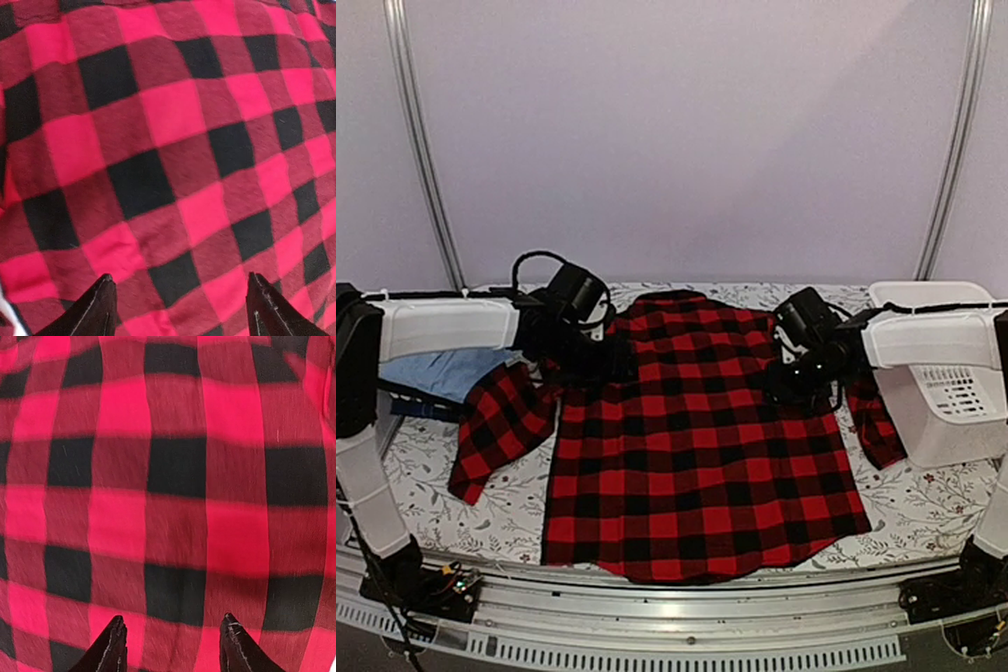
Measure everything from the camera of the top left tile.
**What's the lateral misalignment of the checked cloth @ (x=169, y=141) relative to the jaws in centimeters? Don't use digits.**
One centimetre left.

**What's the depth to the checked cloth @ (x=169, y=141) in centimeters? Don't use digits.**
Seventeen centimetres.

**Vertically, in the gripper's view, how far is the checked cloth @ (x=169, y=141) from the jaws' center line in centimeters? Don't use digits.**
Three centimetres up.

